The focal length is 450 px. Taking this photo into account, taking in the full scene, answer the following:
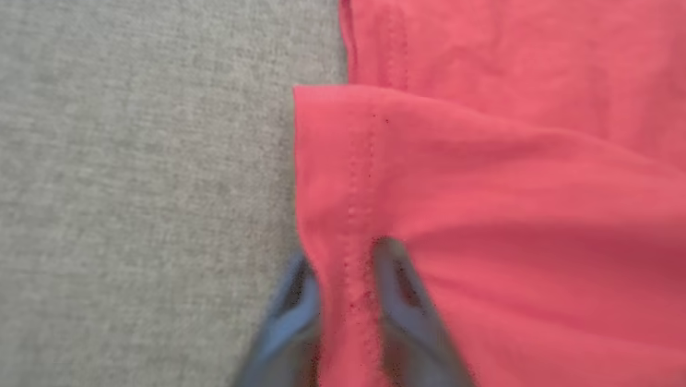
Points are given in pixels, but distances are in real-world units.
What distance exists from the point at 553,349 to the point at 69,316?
0.100 metres

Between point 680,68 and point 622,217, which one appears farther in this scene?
point 680,68

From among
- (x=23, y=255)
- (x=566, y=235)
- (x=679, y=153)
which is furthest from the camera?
(x=679, y=153)

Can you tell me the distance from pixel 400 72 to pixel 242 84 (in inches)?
1.64

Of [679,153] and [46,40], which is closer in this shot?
[46,40]

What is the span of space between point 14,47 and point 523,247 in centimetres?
12.5

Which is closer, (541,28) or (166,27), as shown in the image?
(166,27)

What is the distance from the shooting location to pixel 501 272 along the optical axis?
10.6 centimetres

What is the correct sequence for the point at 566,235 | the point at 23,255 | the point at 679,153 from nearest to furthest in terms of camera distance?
the point at 23,255 → the point at 566,235 → the point at 679,153

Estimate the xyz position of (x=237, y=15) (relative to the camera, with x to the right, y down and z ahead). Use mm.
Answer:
(-27, -46, 119)

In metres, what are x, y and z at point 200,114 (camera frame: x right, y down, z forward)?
(-0.032, -0.018, 0.103)

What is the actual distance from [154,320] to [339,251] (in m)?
0.039

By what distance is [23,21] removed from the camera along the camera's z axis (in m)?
0.103

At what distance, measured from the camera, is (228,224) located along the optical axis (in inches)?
3.72

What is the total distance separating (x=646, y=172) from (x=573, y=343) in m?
0.051

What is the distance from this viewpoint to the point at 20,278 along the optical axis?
0.267ft

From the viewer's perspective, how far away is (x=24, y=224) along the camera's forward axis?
85 millimetres

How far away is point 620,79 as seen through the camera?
0.140 metres

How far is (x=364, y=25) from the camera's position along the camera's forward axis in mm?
123

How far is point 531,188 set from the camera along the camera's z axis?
11.1 centimetres

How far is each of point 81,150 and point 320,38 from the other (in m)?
0.065

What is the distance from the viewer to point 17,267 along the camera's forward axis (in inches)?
3.23

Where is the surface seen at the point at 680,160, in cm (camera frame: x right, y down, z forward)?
(10.2, -1.0, 13.3)
